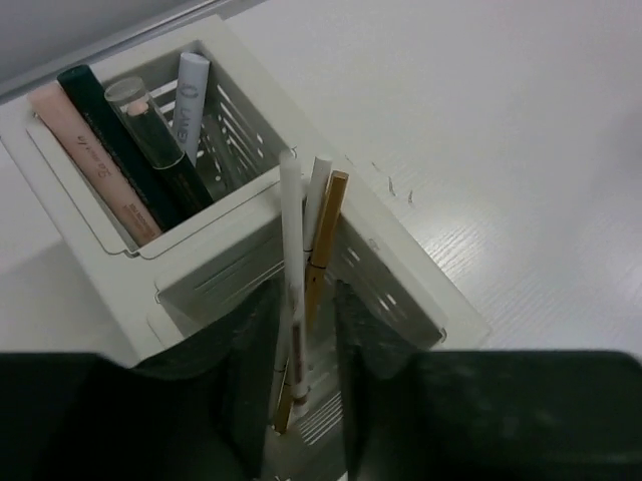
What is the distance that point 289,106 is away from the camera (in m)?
0.171

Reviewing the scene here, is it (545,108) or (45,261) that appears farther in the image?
(545,108)

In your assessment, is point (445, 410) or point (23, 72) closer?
point (445, 410)

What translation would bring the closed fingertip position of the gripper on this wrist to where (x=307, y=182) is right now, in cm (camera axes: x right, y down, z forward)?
(0.0, -4.1, 0.6)

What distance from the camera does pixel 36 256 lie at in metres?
0.262

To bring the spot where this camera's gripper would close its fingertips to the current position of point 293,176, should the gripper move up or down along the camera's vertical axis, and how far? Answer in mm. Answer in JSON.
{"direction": "up", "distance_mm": 41}

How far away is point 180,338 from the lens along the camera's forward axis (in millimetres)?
133

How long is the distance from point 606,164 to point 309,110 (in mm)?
262

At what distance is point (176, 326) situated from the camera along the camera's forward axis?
5.29 inches

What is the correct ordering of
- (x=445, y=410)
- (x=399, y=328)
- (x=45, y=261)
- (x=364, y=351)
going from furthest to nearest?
(x=45, y=261) → (x=399, y=328) → (x=364, y=351) → (x=445, y=410)

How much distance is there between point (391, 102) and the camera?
336 millimetres

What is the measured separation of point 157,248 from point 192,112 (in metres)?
0.075

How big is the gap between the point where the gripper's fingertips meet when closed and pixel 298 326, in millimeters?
15

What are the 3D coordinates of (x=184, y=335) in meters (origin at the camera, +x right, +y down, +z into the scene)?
(-0.049, 0.033, 0.136)

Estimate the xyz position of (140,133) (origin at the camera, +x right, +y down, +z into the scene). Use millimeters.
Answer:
(-78, -45, 165)

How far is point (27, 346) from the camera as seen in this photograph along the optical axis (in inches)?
9.59

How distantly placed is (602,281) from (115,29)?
464 millimetres

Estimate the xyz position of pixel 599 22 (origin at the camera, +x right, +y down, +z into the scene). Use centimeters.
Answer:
(28.2, -22.4, 40.0)

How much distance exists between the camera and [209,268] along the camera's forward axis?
0.147 metres

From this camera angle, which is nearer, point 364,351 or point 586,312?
point 364,351

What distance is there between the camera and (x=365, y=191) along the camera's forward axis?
0.161 m

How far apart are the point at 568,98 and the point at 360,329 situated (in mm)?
375

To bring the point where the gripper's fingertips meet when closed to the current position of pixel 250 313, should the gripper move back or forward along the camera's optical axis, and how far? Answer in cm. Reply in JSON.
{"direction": "back", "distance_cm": 4.0}

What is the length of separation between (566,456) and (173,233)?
137mm

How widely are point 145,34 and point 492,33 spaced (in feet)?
1.064

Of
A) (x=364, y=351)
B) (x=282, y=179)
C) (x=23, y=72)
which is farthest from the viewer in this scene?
(x=23, y=72)

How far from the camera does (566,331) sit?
285mm
